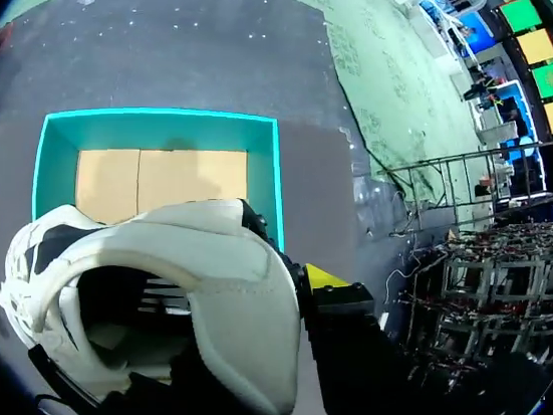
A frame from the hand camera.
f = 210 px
[request] How far back from the lens is pixel (x=370, y=198) (meters)?
[reply] I'd estimate 1.62 m.
[request] Identify whichever of pixel (x=342, y=272) and pixel (x=394, y=201) lies farther from the camera.
[reply] Pixel (x=394, y=201) is further away.
[request] Less than 3 m from the camera: is that where pixel (x=387, y=322) is? Yes or no?
[reply] Yes.
[request] Depth reading at pixel (x=363, y=240) (meters)?
[reply] It's roughly 1.56 m from the lens.
[request] Report the depth value at pixel (x=389, y=279). Use meters.
[reply] 1.69 m from the camera.
[request] So how far away from us is pixel (x=464, y=230) in this picture (meters)?
[reply] 2.37 m or so.
